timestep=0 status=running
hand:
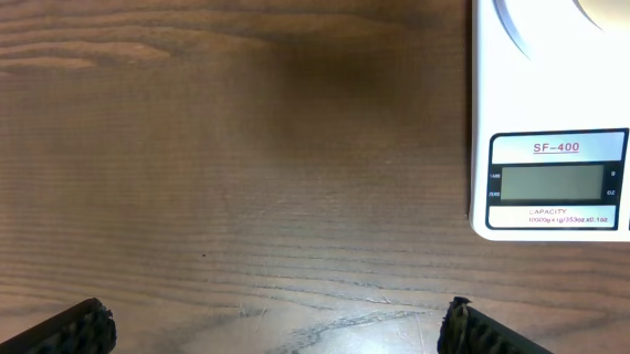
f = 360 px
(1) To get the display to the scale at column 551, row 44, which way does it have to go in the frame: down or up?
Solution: up
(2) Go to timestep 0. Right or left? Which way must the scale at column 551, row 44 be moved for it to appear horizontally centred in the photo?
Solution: left
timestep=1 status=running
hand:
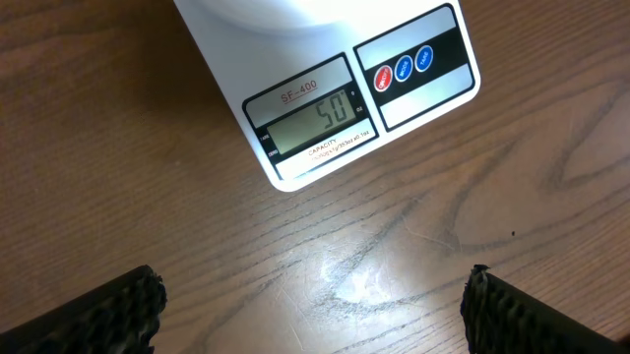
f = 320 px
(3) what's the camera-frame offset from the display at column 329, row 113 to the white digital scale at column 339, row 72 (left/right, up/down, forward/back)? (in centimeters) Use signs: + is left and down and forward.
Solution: (-0.6, -2.3, -0.4)
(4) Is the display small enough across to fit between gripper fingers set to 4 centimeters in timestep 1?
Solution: yes
